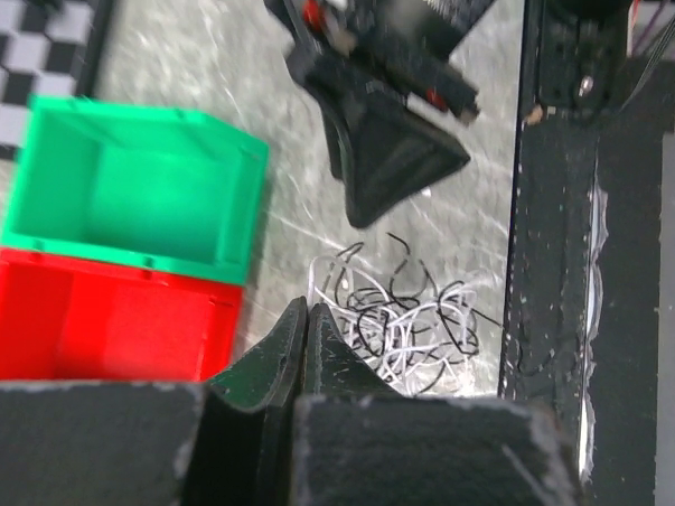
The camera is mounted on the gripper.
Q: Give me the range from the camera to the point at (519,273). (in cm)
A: 36.6
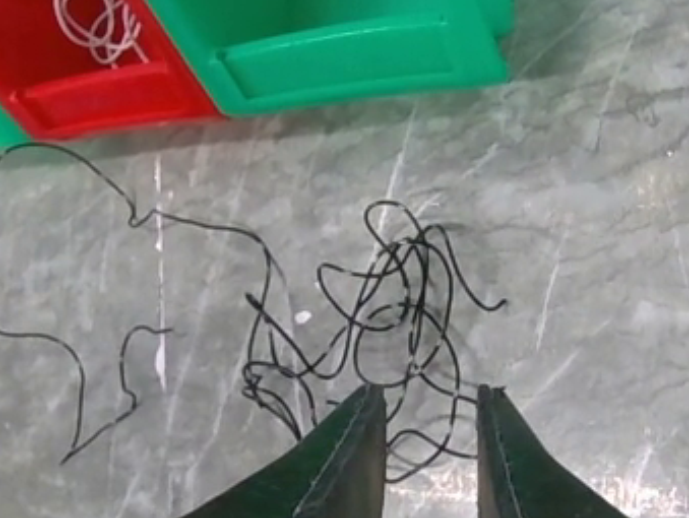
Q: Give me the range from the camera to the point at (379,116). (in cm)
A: 32.2
